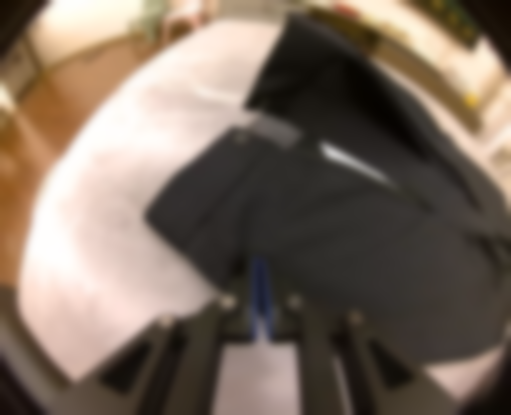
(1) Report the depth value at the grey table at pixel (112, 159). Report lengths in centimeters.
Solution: I'd estimate 16.3 centimetres.
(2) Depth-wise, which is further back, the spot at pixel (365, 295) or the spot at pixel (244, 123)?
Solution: I think the spot at pixel (244, 123).
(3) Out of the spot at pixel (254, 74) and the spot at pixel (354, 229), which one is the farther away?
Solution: My answer is the spot at pixel (254, 74).
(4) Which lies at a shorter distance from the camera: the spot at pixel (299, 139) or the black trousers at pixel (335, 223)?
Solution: The black trousers at pixel (335, 223) sits closer.
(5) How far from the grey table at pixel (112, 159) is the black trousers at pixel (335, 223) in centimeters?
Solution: ~21.8 centimetres
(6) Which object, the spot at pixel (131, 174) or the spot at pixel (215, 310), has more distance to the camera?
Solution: The spot at pixel (131, 174) is further.
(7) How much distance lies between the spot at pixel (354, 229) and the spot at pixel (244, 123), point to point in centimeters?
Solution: About 14.7 centimetres apart.
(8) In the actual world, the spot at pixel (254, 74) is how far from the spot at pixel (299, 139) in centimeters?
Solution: About 15.8 centimetres apart.
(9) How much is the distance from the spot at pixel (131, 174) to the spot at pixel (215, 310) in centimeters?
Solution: 15.2 centimetres
